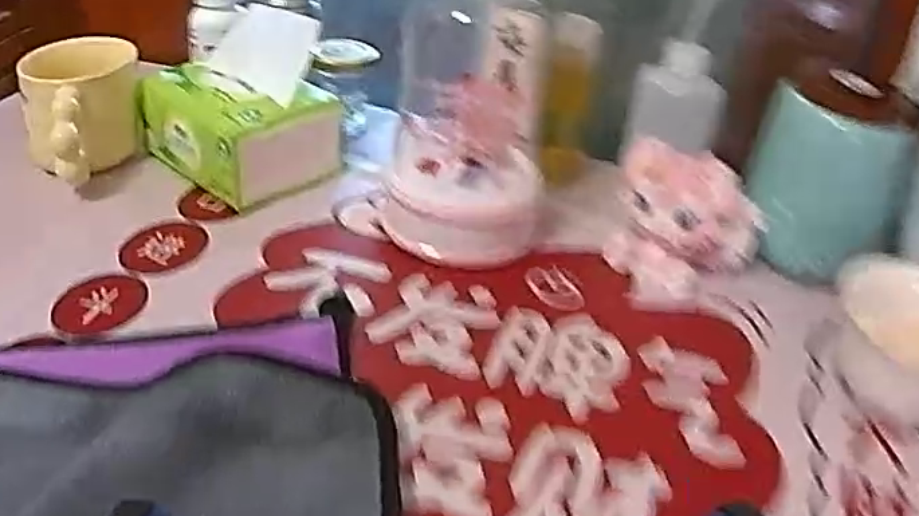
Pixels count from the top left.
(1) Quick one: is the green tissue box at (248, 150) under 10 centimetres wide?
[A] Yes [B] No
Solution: A
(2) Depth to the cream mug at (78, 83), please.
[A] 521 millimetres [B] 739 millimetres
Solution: A
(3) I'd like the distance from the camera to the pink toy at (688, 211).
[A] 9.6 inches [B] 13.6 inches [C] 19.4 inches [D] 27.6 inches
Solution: C
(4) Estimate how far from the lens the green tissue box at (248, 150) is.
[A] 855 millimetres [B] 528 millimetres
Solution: B
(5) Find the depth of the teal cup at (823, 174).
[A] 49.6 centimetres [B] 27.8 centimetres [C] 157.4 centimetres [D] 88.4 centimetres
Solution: A
